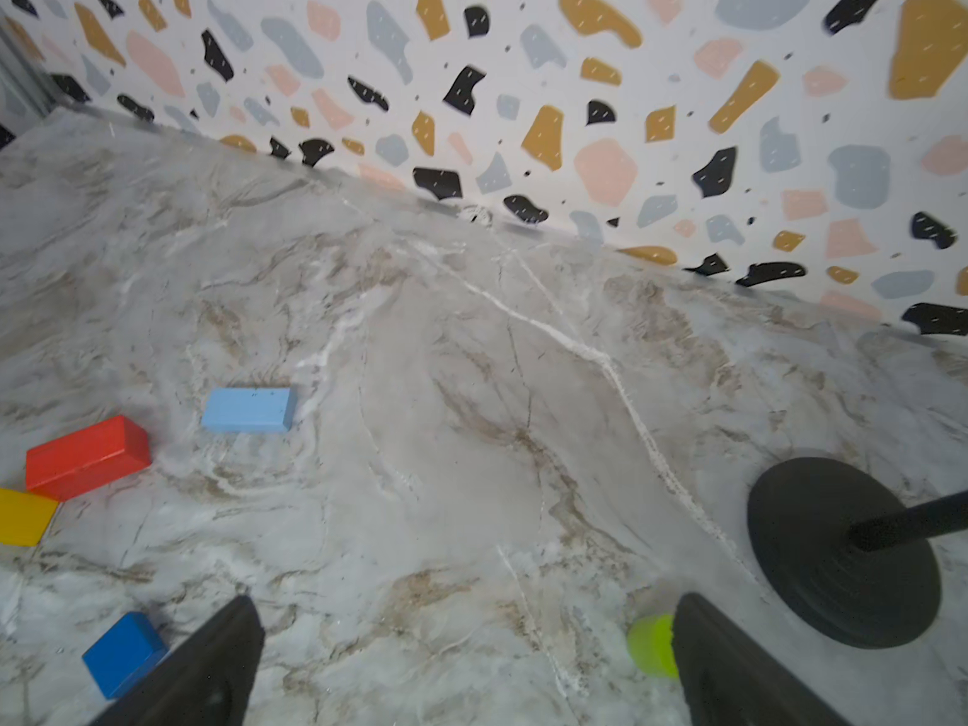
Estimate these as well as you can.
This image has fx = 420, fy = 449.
How far forward until the jaws are level with the black microphone stand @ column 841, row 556? Use a full sentence.
Answer:
The approach depth from the fingertips to the black microphone stand is about 13.1cm.
How far forward until the jaws are level with the lime-green cylinder? Use a full sentence.
Answer:
The approach depth from the fingertips to the lime-green cylinder is about 8.5cm.
Does the end effector have to travel left to line up with the black microphone stand?
Answer:
no
What's the left-right and up-down distance between where the gripper is pointing and the lime-green cylinder? Use a full sentence.
Answer:
The alignment correction needed for the lime-green cylinder in the gripper frame is 10.5cm right and 14.6cm down.
